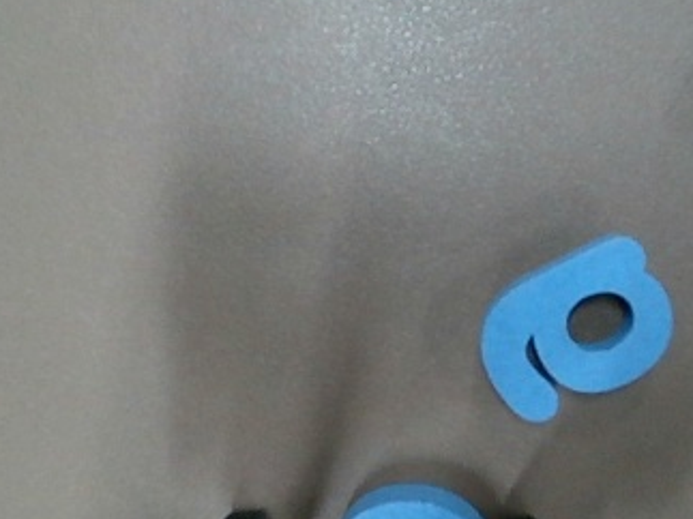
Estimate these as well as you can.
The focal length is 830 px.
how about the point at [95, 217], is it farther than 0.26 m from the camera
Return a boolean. false
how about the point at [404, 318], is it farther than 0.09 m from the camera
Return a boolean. true
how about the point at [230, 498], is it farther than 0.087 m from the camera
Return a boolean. true
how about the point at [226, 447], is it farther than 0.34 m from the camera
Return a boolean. false
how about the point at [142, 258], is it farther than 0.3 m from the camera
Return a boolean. false
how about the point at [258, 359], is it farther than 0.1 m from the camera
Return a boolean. true
